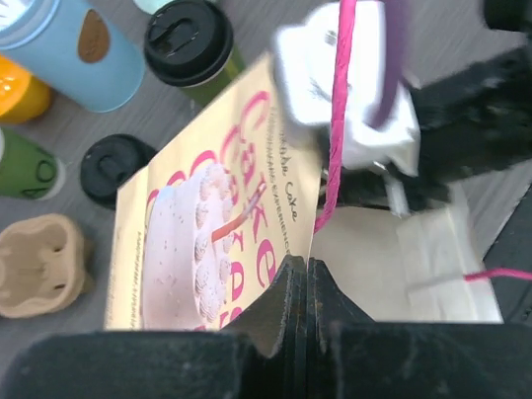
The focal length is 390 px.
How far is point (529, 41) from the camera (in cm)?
11.4
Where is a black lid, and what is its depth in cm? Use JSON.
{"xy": [189, 38], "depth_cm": 35.2}
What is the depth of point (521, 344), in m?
0.033
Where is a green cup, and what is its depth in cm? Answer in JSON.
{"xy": [31, 174], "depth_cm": 43.8}
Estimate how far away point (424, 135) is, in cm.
19.7
